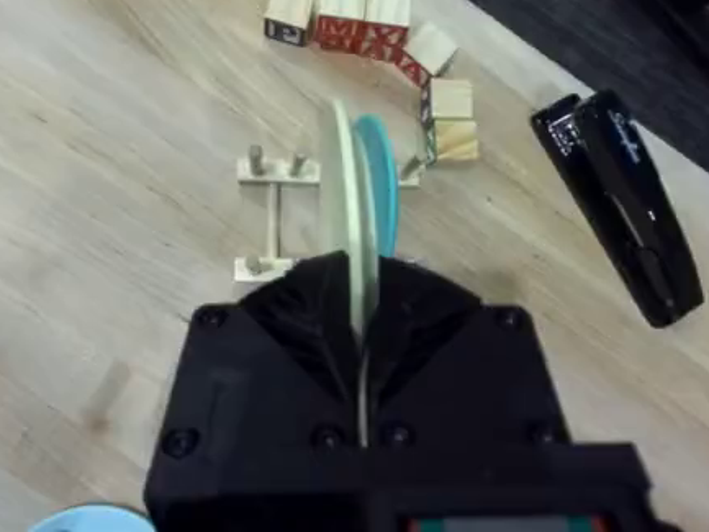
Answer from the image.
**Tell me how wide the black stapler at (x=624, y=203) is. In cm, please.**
6.2 cm.

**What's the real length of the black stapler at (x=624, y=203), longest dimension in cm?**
17.5 cm.

